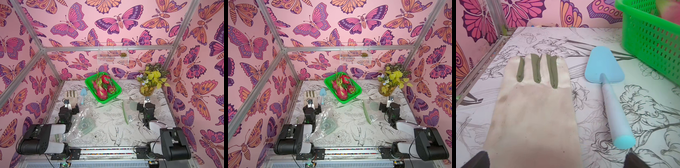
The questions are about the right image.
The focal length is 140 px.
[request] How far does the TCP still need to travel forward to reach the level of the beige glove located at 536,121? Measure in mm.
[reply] Still 99 mm.
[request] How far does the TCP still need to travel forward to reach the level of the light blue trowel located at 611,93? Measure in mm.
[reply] Still 128 mm.
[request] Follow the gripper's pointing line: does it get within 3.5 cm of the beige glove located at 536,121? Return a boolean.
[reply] false
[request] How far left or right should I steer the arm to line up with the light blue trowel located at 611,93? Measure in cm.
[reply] Roughly 8.8 cm to the right.
